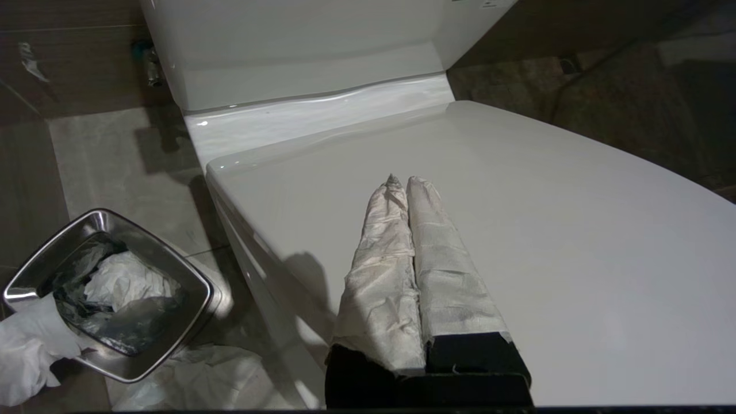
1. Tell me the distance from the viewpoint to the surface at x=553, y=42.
That's 117.3 cm.
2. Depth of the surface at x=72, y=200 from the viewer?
Depth: 77.4 cm.
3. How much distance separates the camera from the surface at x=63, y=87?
70.0 cm from the camera.
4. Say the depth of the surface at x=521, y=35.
The camera is 107.6 cm from the surface at x=521, y=35.
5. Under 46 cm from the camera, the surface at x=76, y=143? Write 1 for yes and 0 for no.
0
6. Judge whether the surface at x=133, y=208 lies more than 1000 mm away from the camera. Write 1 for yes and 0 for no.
0
